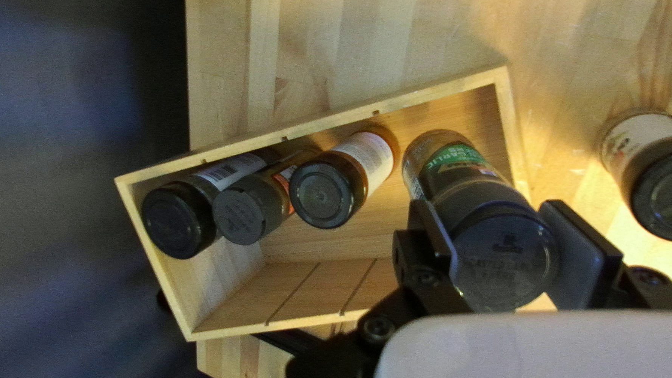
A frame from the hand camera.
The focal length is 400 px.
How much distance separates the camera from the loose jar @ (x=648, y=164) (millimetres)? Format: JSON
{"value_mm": 183}
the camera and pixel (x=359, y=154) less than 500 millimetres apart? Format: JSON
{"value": true}
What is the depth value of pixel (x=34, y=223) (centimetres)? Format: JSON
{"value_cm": 44.3}
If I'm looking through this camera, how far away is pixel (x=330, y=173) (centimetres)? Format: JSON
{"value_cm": 23.2}
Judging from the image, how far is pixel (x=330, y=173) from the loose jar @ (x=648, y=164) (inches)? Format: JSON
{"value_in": 6.0}
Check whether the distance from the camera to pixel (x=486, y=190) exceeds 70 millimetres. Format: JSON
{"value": true}
